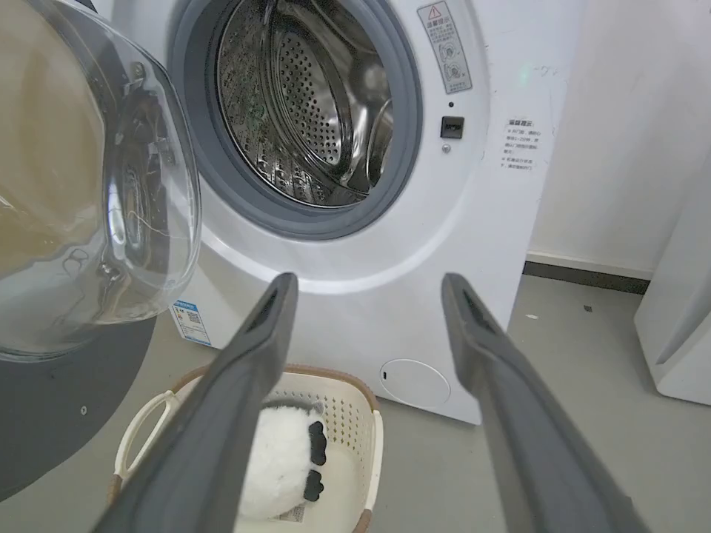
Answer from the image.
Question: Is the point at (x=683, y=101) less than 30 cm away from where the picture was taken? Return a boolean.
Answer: false

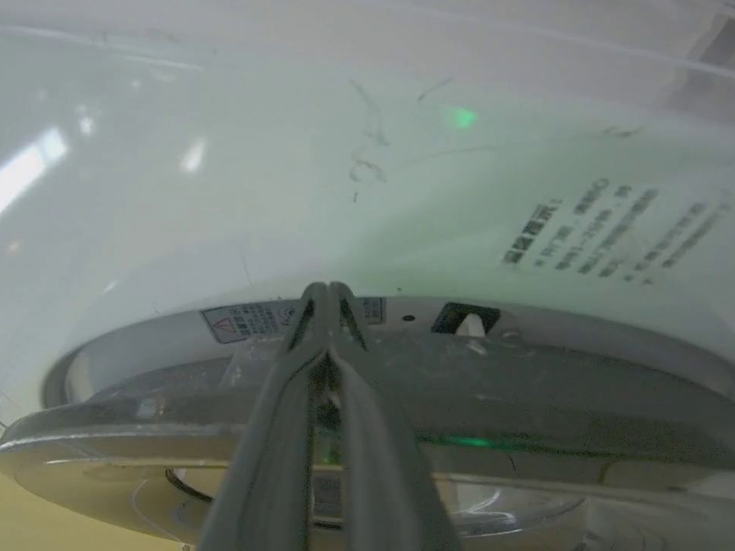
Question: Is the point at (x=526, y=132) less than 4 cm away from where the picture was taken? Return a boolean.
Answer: false

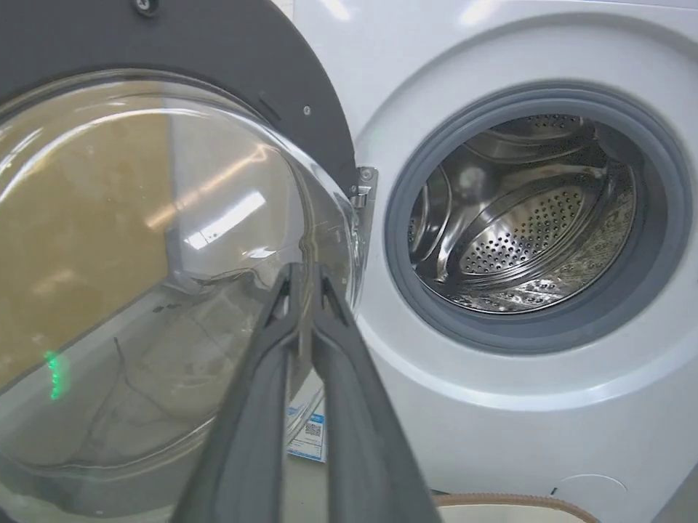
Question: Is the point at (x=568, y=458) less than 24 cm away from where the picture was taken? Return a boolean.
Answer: false

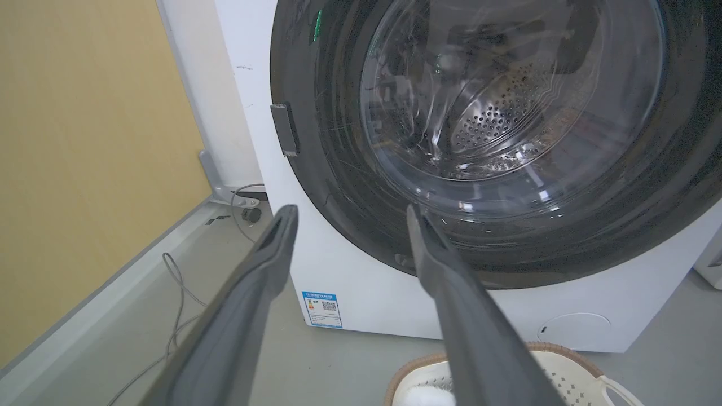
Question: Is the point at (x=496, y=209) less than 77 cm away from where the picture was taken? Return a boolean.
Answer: true

